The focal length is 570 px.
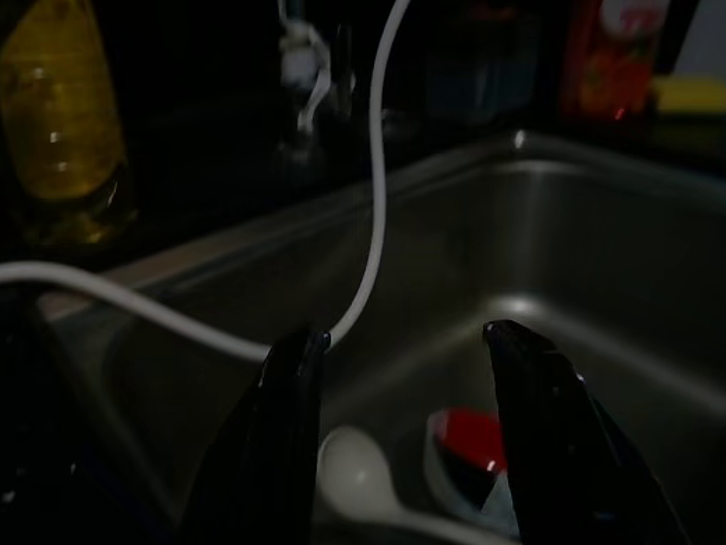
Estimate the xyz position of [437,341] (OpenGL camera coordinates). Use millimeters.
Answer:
(76, -70, -581)

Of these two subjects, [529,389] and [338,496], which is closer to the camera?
[529,389]

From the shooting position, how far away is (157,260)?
389 millimetres

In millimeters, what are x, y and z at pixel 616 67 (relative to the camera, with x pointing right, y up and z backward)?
(258, 209, -569)

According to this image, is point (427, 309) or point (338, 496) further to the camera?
point (427, 309)

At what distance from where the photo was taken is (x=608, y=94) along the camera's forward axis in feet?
1.906

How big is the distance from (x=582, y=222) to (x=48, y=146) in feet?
1.566

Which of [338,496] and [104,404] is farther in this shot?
[338,496]

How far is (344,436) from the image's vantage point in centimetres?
46.3

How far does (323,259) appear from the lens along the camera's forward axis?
1.554ft

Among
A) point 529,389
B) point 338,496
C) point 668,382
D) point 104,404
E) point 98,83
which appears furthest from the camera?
point 668,382

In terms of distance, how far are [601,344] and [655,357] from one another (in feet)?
0.170

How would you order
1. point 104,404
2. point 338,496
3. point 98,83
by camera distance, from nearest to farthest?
point 104,404 → point 98,83 → point 338,496

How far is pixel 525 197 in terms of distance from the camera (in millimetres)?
586

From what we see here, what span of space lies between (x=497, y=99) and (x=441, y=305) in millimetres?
232

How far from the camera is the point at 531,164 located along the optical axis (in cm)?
57.7

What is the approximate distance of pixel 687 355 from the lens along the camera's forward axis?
0.534m

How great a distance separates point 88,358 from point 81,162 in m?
0.133

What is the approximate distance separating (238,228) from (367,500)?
0.774 ft

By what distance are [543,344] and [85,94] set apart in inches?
13.88

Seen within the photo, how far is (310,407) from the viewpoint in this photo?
88mm

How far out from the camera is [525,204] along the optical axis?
58.8cm

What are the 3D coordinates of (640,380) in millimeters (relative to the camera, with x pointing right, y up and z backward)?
(271, -106, -554)
